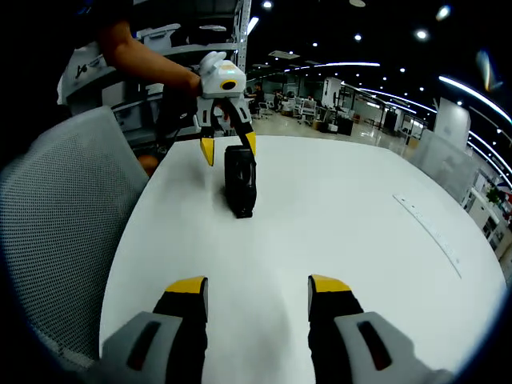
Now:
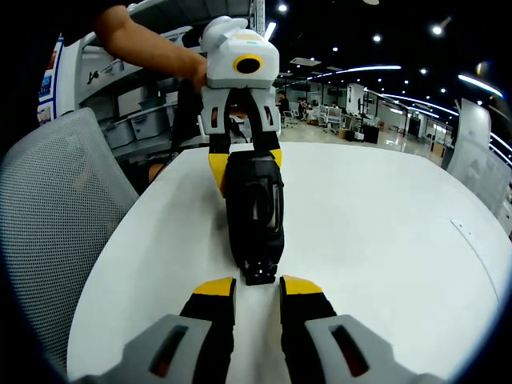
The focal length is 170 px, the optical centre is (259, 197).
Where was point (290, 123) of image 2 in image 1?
[265, 114]
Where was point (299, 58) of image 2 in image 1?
[278, 51]
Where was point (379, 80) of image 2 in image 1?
[357, 75]
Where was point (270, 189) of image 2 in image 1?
[249, 165]
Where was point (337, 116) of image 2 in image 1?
[311, 108]
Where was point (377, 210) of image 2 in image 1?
[323, 184]
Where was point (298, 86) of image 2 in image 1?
[275, 78]
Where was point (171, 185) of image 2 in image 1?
[174, 169]
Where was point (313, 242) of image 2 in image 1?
[275, 199]
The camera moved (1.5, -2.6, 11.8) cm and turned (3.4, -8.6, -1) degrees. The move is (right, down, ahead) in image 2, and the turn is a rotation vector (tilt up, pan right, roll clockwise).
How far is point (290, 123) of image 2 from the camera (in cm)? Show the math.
Same point in image 1: (265, 114)
Lens distortion: too large to triangulate
Depth: about 478.8 cm
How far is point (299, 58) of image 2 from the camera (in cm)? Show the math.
Same point in image 1: (278, 51)
Lens distortion: too large to triangulate
Depth: about 361.8 cm
